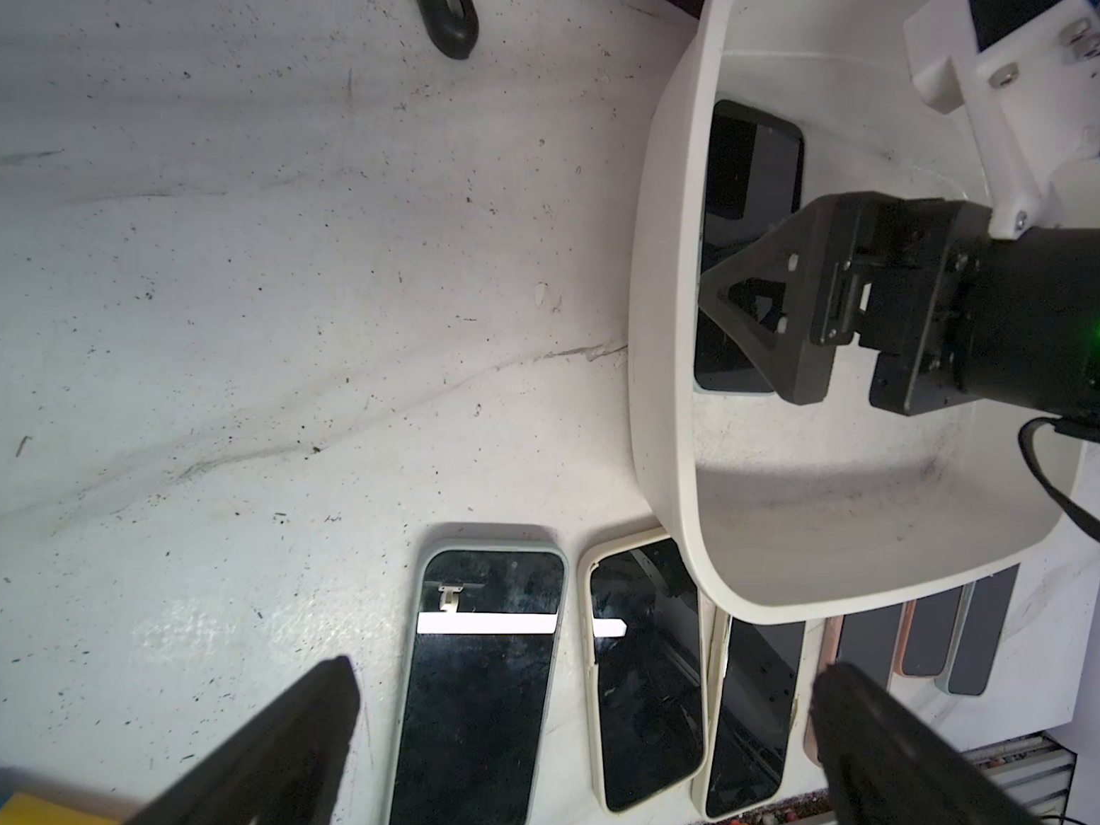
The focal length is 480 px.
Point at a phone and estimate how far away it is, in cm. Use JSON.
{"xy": [486, 611], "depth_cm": 23.0}
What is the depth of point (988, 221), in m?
0.16
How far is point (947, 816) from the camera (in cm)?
6.7
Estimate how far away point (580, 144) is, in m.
0.24
